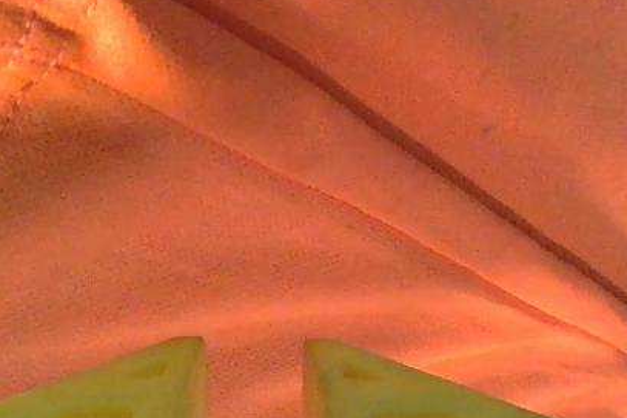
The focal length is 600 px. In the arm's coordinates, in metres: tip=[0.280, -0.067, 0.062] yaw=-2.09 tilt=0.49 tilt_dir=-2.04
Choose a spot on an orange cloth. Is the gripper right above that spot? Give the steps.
Orange cloth: pixel (284, 62)
Spot straight below the gripper: (149, 220)
Offset right in the picture ≈ 0.035 m
Offset up in the picture ≈ 0.030 m
Picture right, in the arm's axes = (cos(yaw), sin(yaw)) = (cos(-2.09), sin(-2.09)) = (-0.496, -0.868)
Picture up, in the arm's axes = (-sin(yaw), cos(yaw)) = (0.868, -0.496)
Move = offset right × picture right + offset up × picture up = 0.035 × (-0.496, -0.868) + 0.030 × (0.868, -0.496) = (0.009, -0.045) m
Goal = tip + move = (0.280, -0.067) + (0.009, -0.045) = (0.289, -0.112) m
Distance to move = √(0.009² + (-0.045)²) = 0.046 m
Lined up (within 0.02 m)? 0.046 ≥ 0.02, so no
